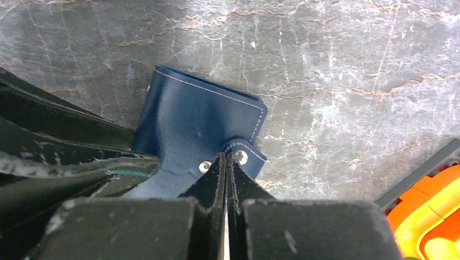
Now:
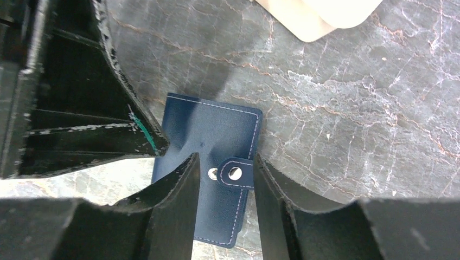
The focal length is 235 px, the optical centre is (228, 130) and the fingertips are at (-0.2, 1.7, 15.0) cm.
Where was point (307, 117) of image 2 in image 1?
[220, 32]
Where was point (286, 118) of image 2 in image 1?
[197, 44]
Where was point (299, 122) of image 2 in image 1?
[214, 42]
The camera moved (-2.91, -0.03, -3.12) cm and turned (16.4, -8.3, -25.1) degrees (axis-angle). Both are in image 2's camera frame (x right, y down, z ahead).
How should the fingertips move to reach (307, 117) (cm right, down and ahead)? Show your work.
In image 1: (220, 32)
Lens distortion: small
Without the rotation = (220, 32) rotated by (-16.4, 8.3, 25.1) degrees = (279, 114)
Disparity in x = 279 - 307 = -28 px
Pixels from centre = 279 - 228 = 51 px
Depth = (focal length · move right - pixels from centre · move ahead) / disparity = (235 · (-2.91) - 51 · (-3.12)) / (-28) = (-683.85 - (-159.12)) / (-28) = -524.73 / (-28) = 18.7 cm
Right of the camera = (x - centre x) · depth / focal length = (307 - 228) · 18.7 / 235 = 6.3 cm
Down from the camera = (y - centre y) · depth / focal length = (117 - 130) · 18.7 / 235 = -1.0 cm
From the fingertips = (right, down, depth) - fingertips = (6.3, -1.0, 18.7) - (-0.2, 1.7, 15.0) = (6.5, -2.7, 3.7) cm
Would closing now pinch that exact spot? no
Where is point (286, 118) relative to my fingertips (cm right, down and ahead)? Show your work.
In image 1: (197, 44)
Lens distortion: small
Without the rotation = (197, 44) rotated by (-16.4, 8.3, 25.1) degrees = (254, 115)
Disparity in x = 254 - 286 = -32 px
Pixels from centre = 254 - 228 = 26 px
Depth = (focal length · move right - pixels from centre · move ahead) / disparity = (235 · (-2.91) - 26 · (-3.12)) / (-32) = (-683.85 - (-81.12)) / (-32) = -602.73 / (-32) = 18.8 cm
Right of the camera = (x - centre x) · depth / focal length = (286 - 228) · 18.8 / 235 = 4.6 cm
Down from the camera = (y - centre y) · depth / focal length = (118 - 130) · 18.8 / 235 = -1.0 cm
From the fingertips = (right, down, depth) - fingertips = (4.6, -1.0, 18.8) - (-0.2, 1.7, 15.0) = (4.8, -2.7, 3.8) cm
Would closing now pinch that exact spot? no
